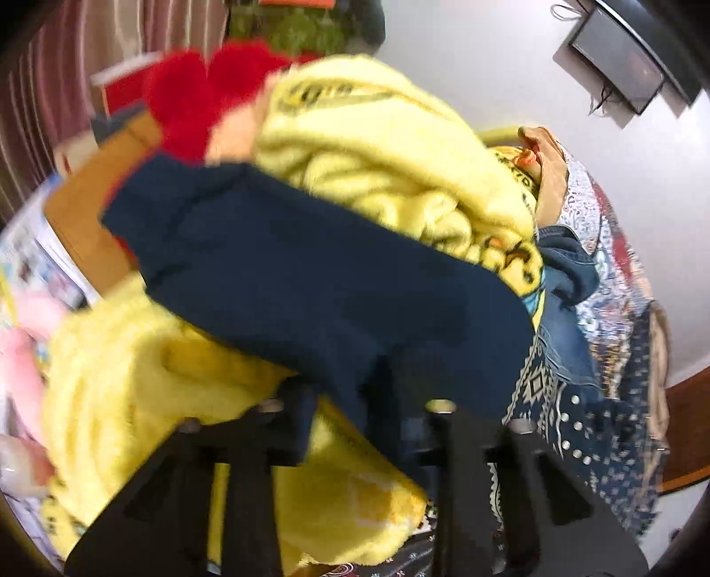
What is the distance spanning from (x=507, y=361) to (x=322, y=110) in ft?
0.53

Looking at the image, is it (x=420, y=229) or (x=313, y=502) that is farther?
(x=420, y=229)

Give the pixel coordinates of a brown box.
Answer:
(84, 213)

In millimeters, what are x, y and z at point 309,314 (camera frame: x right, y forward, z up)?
(-20, 114, -12)

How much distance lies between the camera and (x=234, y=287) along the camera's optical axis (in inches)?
4.47

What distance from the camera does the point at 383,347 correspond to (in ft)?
0.38

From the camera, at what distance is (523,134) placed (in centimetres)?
33.7

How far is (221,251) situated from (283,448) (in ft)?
0.31

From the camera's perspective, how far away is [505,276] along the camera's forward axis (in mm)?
136

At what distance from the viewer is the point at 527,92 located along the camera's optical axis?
73.0 centimetres

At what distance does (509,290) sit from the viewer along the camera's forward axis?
0.13 m

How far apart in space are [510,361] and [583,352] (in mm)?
276

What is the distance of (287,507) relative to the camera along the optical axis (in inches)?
3.31

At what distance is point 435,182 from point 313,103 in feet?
0.26

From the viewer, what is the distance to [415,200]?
139 mm

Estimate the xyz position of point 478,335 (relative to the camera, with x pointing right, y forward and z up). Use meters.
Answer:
(0.057, 0.116, -0.023)

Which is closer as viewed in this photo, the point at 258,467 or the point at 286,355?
the point at 258,467

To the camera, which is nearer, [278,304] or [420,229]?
[278,304]
